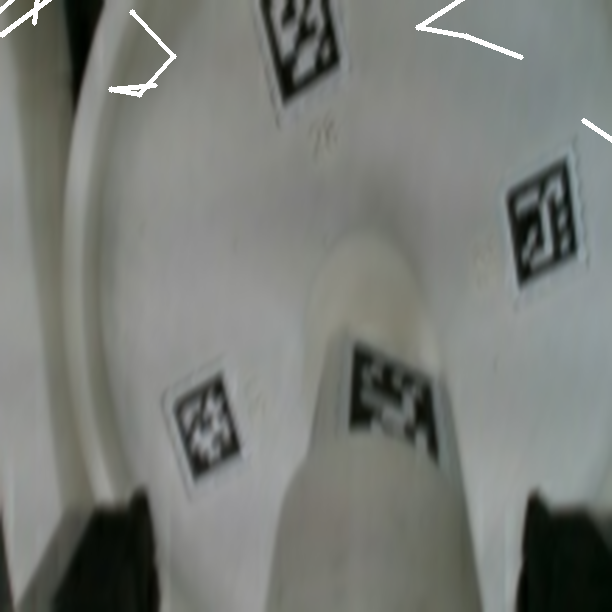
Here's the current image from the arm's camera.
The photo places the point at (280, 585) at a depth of 8 cm.
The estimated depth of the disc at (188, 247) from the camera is 15 cm.
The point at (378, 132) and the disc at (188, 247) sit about 7 cm from each other.
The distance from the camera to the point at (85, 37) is 14 cm.
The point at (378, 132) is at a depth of 14 cm.
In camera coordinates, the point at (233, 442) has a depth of 17 cm.
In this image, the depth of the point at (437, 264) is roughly 15 cm.
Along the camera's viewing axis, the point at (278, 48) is 14 cm out.
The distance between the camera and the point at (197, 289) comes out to 16 cm.
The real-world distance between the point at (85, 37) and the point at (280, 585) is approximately 12 cm.
